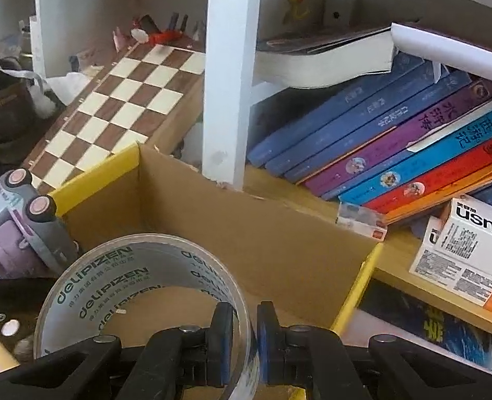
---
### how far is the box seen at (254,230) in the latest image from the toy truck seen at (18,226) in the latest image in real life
8.0 in.

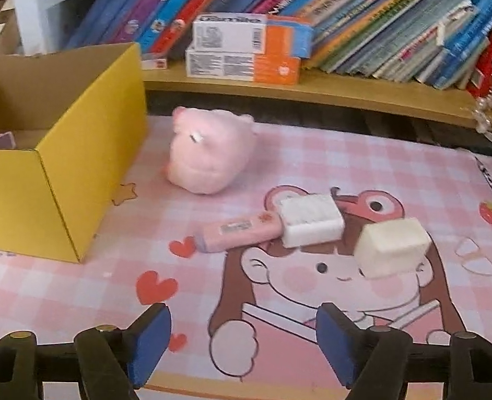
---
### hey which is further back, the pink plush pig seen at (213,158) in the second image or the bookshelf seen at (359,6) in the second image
The bookshelf.

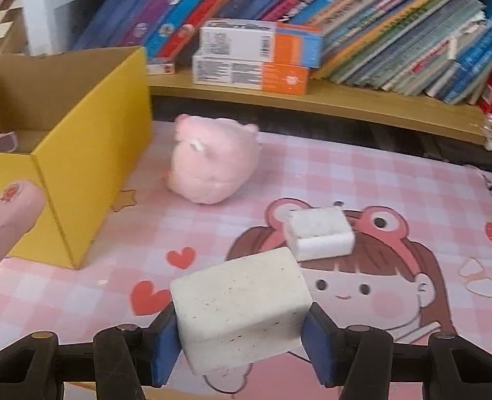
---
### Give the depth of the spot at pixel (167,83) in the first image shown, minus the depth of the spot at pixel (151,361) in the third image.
12.6 in.

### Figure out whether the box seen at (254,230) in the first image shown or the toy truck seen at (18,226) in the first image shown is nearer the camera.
The toy truck.

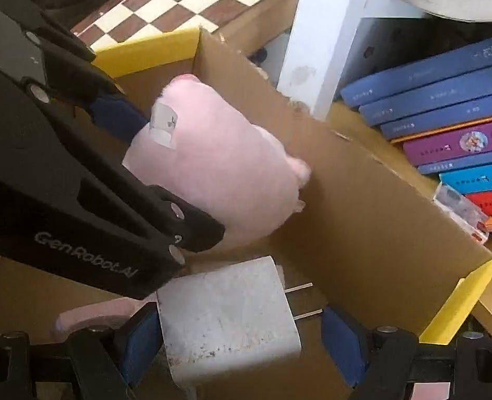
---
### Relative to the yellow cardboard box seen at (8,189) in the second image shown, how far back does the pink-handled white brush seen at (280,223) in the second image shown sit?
2.8 in.

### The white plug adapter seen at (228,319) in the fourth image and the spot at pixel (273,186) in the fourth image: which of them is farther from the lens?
The spot at pixel (273,186) in the fourth image.

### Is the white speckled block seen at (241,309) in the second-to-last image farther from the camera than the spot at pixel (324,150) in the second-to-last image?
No.

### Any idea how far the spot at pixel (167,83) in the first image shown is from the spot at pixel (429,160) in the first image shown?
11.3 in.

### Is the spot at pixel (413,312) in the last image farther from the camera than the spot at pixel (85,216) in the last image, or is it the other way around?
The spot at pixel (413,312) in the last image.

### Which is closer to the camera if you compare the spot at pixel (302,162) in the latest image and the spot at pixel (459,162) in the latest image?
The spot at pixel (302,162) in the latest image.

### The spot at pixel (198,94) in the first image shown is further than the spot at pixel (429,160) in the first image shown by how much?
2.8 in.

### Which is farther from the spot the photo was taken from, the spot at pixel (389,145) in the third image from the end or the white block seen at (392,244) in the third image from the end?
The spot at pixel (389,145) in the third image from the end.

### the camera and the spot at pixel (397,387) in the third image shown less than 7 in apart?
No.

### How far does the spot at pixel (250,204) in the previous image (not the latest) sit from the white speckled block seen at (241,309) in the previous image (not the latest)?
10.0 in.

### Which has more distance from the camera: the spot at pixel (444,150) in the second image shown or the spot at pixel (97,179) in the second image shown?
The spot at pixel (444,150) in the second image shown.

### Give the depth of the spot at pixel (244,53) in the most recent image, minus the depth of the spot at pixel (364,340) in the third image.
8.7 in.

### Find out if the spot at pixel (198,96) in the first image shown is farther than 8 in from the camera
Yes.

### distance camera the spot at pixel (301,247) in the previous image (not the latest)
12.3 in.

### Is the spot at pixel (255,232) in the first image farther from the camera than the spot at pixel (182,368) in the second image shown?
Yes.

